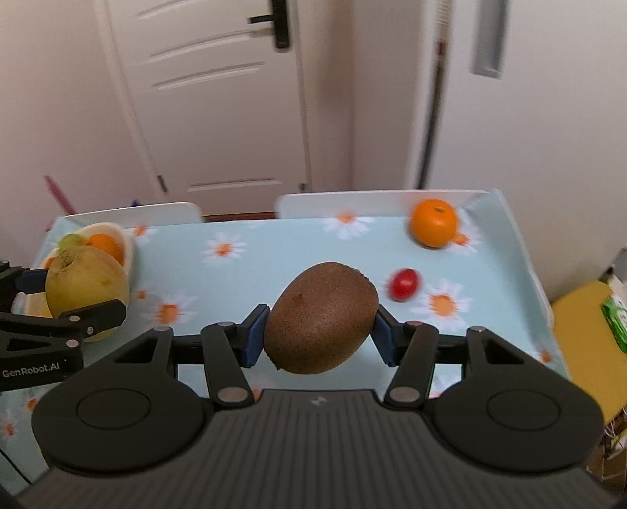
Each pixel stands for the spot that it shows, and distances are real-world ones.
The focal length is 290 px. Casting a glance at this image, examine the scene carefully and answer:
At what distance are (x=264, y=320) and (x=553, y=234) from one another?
705 millimetres

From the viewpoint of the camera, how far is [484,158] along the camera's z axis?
0.39 m

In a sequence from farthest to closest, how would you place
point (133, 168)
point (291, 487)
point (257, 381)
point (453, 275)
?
point (133, 168), point (453, 275), point (257, 381), point (291, 487)

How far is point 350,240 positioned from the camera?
343mm

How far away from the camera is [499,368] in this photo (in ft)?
0.20

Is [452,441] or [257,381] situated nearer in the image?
[452,441]

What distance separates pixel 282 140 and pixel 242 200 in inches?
16.16

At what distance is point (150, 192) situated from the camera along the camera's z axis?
135.6 centimetres

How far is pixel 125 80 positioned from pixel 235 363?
1.41 metres

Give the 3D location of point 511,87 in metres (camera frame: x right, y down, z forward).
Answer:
(0.270, -0.211, 0.296)

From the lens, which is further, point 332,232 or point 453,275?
point 332,232

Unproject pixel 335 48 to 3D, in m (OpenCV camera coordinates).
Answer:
(0.071, -0.721, 0.932)

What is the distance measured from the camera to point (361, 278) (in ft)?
0.43

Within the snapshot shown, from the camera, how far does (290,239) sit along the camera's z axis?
1.142 feet

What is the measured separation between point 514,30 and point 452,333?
0.38 m

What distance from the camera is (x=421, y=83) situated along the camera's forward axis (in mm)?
309

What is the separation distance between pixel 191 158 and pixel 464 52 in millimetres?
1283

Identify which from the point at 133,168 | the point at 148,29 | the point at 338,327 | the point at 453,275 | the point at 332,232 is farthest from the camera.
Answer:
the point at 133,168

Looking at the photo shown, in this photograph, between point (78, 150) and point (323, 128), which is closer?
point (78, 150)

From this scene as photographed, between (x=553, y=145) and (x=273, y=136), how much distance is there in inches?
42.58

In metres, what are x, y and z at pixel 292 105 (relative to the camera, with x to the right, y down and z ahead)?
(-0.097, -0.549, 1.109)

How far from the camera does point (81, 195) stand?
846 millimetres

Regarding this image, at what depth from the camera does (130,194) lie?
118.6cm
